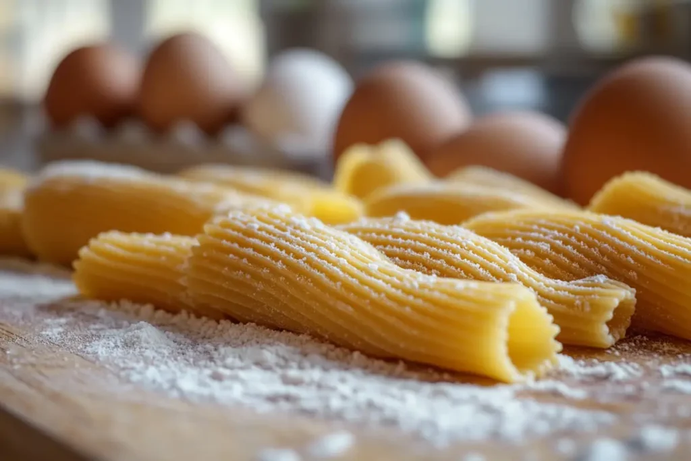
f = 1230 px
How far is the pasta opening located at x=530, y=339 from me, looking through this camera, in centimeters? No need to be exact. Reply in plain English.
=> Relative to the camera, the pasta opening located at x=530, y=339 sits at a depth of 25cm.
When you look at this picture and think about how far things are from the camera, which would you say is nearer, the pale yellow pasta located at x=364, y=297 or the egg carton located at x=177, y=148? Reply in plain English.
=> Of the pale yellow pasta located at x=364, y=297 and the egg carton located at x=177, y=148, nearest the camera position is the pale yellow pasta.
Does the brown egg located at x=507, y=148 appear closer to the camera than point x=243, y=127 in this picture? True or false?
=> True
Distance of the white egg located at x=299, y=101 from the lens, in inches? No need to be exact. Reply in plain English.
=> The white egg located at x=299, y=101 appears at a camera distance of 21in.
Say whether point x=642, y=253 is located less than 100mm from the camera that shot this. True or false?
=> False
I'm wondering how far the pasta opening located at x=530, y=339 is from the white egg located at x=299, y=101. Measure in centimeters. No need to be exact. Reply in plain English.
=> The pasta opening located at x=530, y=339 lies at a distance from the white egg located at x=299, y=101 of about 31cm.
